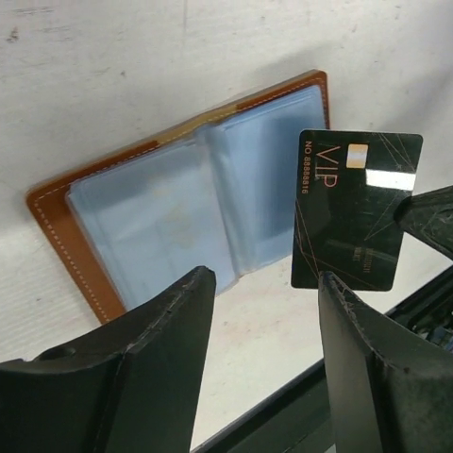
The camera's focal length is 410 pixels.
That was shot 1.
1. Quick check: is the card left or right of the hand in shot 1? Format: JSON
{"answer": "right"}
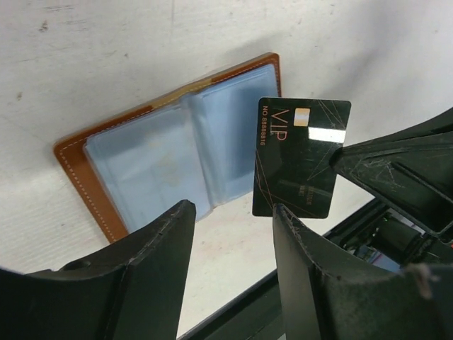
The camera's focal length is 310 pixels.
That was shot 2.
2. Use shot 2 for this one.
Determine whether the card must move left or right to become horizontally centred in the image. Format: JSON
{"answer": "left"}
